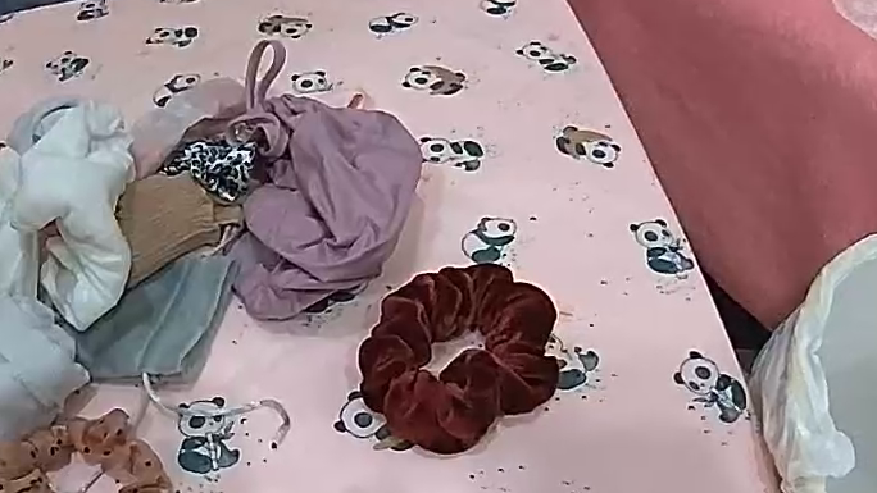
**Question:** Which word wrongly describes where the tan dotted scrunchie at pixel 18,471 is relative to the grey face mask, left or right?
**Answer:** Right

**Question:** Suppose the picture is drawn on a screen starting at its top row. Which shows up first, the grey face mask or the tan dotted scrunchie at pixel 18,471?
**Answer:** The grey face mask

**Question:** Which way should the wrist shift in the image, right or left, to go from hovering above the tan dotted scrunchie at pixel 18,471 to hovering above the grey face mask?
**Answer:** Right

